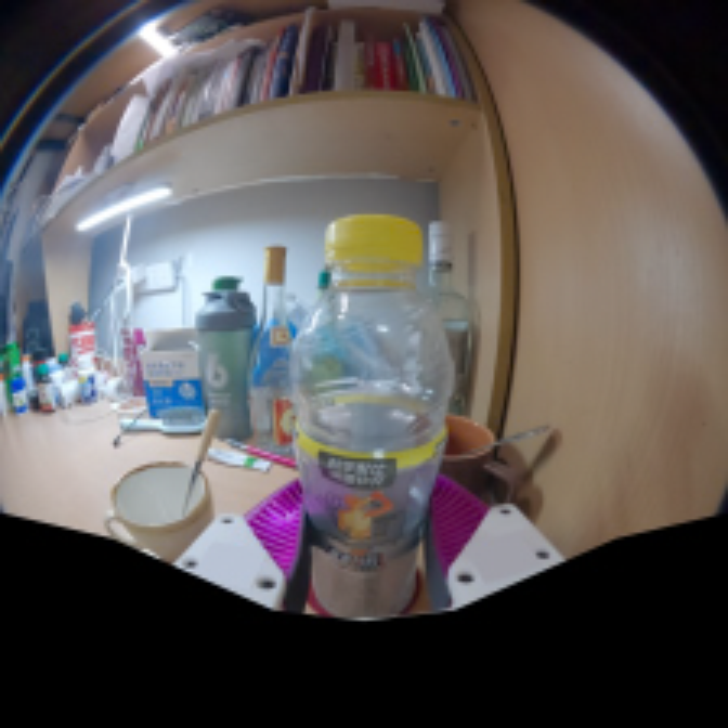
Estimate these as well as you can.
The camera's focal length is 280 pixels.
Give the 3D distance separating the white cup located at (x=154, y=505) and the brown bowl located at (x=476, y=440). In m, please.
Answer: 0.328 metres.
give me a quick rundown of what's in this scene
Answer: A wooden desk with a shelf of books above it, lit by a tube light under the shelf. A clear plastic bottle with a yellow cap sits front and center between purple gripper fingers, with a mug on either side. Behind it are more bottles, a shaker, a box and a cluster of small containers on the left.
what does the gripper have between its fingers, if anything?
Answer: clear plastic bottle with a yellow cap
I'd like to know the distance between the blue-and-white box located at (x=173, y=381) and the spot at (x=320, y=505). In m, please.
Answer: 0.474 metres.
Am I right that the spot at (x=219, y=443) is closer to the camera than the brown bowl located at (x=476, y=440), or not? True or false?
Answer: False.
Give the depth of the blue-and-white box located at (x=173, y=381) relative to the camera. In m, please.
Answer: 0.430 metres.
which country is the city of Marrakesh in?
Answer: Morocco
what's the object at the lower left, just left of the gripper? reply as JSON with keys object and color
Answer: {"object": "mug", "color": "off-white"}
